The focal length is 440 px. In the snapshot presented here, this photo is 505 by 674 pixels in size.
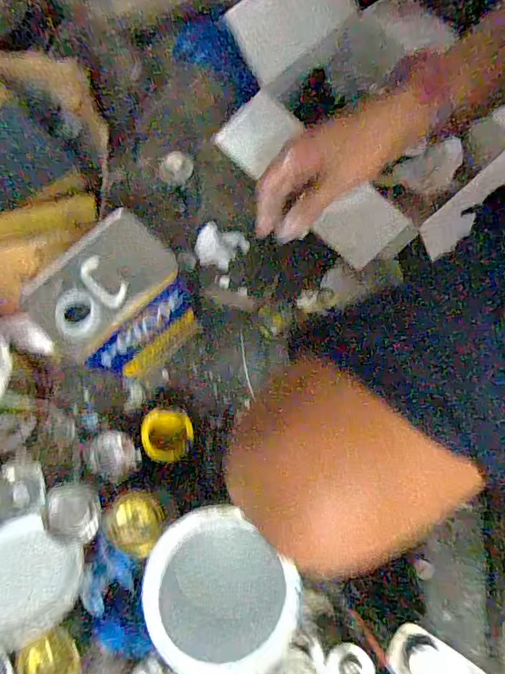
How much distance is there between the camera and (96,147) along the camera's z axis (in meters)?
0.693

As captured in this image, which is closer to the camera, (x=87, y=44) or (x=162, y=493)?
(x=162, y=493)

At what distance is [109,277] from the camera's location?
0.512 metres

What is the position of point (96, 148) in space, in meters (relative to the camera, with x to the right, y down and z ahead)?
(-0.247, -0.298, 0.695)

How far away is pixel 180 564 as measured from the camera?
47.7 centimetres

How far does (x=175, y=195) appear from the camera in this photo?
0.721 meters

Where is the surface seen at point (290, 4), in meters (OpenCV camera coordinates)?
(0.056, -0.495, 0.656)

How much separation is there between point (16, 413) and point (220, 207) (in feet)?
1.469

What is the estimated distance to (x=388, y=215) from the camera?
1.962 feet

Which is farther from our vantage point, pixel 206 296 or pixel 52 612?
pixel 206 296

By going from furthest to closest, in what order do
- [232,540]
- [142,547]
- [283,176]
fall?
[142,547] > [232,540] > [283,176]

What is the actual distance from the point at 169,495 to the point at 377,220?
1.545 feet

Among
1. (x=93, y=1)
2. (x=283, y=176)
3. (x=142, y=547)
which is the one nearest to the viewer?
(x=283, y=176)

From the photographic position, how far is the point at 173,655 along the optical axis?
0.450 m

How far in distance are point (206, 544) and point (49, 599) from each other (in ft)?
0.744

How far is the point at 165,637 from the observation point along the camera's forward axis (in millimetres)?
454

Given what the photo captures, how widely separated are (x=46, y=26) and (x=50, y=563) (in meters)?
0.779

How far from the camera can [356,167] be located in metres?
0.398

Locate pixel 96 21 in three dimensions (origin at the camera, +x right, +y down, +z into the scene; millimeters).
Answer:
(-242, -488, 682)

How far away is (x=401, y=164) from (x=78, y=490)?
53.0 cm

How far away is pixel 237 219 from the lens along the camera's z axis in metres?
0.757

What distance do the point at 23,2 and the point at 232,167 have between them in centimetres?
37.8

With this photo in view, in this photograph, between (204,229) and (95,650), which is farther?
(204,229)
